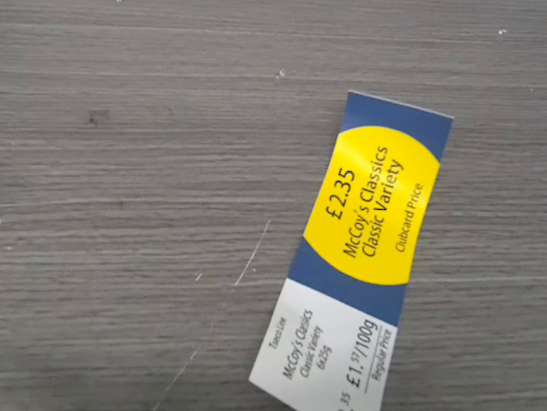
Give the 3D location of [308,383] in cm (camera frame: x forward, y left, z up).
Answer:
(14.4, -1.0, -4.9)

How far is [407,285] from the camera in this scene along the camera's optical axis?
16.8 cm

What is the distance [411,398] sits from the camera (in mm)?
147

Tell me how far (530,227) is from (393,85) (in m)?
0.083

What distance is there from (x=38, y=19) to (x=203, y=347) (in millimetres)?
170

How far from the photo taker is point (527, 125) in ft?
0.731

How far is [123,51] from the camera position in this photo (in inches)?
8.51

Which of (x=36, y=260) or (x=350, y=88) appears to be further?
(x=350, y=88)

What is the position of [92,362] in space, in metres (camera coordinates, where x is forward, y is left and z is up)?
(0.141, 0.054, -0.043)

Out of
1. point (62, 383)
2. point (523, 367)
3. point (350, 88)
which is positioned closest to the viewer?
point (62, 383)

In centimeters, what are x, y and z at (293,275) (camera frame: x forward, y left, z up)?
(16.4, -0.6, -2.2)

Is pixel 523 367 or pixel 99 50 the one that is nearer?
pixel 523 367

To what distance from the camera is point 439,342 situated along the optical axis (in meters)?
0.158

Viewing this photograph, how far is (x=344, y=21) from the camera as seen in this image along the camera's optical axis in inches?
9.87

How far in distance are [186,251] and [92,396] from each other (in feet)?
0.166

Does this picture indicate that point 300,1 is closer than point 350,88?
No

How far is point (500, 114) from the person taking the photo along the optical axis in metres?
0.224

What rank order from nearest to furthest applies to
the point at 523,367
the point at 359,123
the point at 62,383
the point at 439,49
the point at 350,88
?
1. the point at 62,383
2. the point at 523,367
3. the point at 359,123
4. the point at 350,88
5. the point at 439,49

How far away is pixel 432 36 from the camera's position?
252 mm

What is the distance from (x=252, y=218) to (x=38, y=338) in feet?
0.256

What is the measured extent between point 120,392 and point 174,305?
0.094ft

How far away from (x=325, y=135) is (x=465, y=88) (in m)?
0.080

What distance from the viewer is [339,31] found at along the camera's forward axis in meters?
0.245
